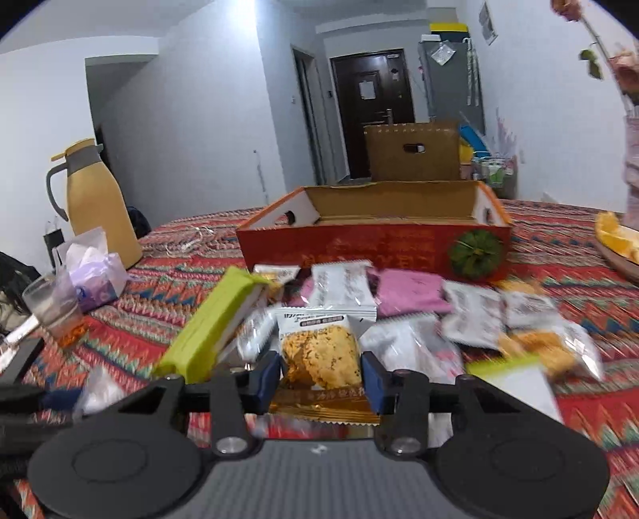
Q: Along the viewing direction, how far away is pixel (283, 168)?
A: 273.6 cm
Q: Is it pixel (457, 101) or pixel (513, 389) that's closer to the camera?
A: pixel (513, 389)
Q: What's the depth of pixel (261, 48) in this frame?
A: 210.7 cm
